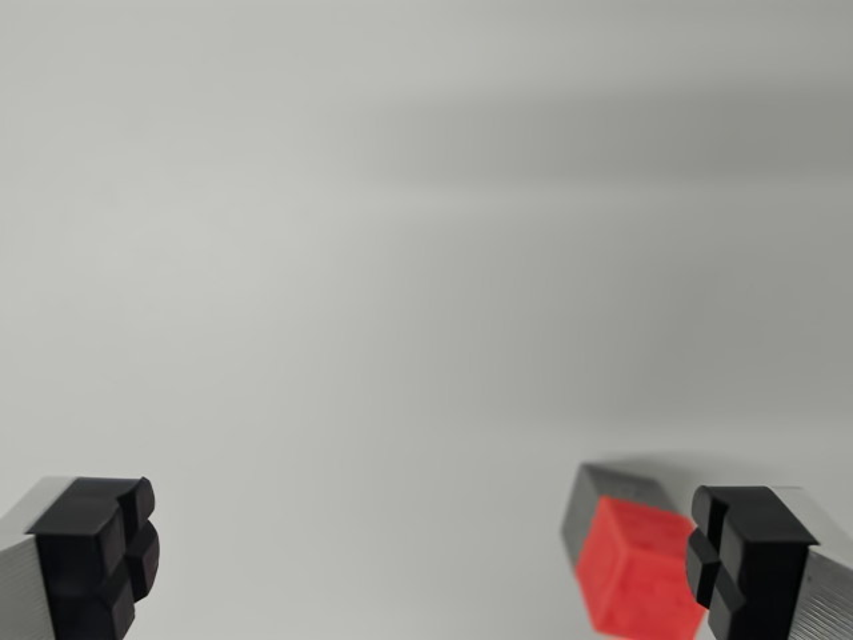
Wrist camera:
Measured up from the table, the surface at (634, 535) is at 9 centimetres.
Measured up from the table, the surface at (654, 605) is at 10 centimetres.
